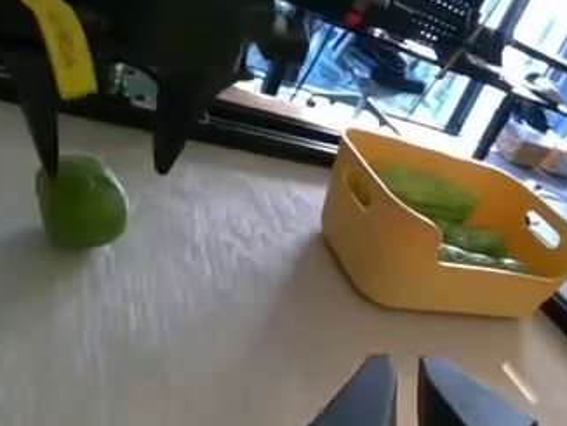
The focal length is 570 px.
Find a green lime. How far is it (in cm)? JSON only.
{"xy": [82, 197], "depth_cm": 29.5}
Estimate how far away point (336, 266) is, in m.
0.43
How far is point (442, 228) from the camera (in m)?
0.47
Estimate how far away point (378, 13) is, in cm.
223.0
